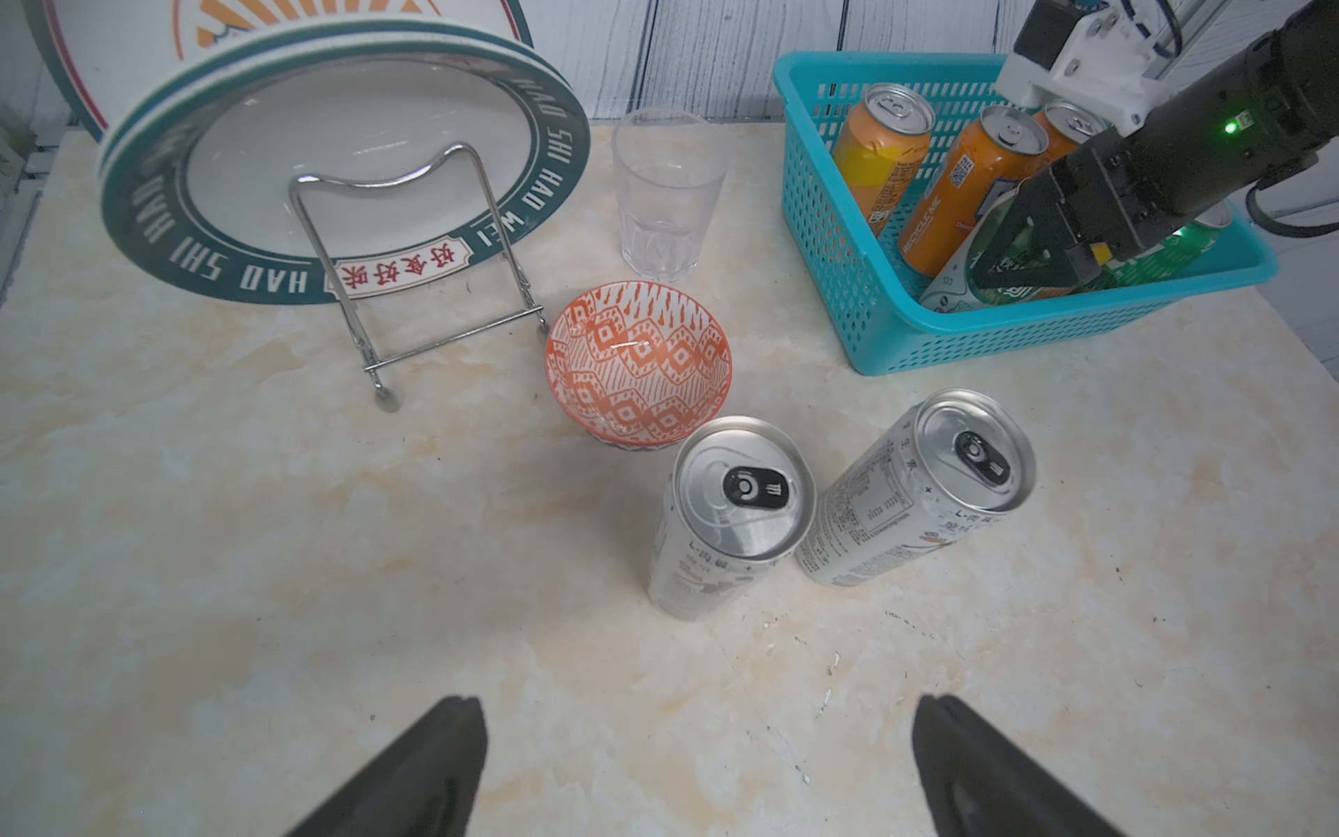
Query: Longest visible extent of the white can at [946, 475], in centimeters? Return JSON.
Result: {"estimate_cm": 14.3}
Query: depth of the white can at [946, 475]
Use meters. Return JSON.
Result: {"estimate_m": 0.186}
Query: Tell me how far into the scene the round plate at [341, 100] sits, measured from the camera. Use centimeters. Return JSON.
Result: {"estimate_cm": 17.8}
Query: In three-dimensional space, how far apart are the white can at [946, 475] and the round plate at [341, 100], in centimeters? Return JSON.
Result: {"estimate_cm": 27.0}
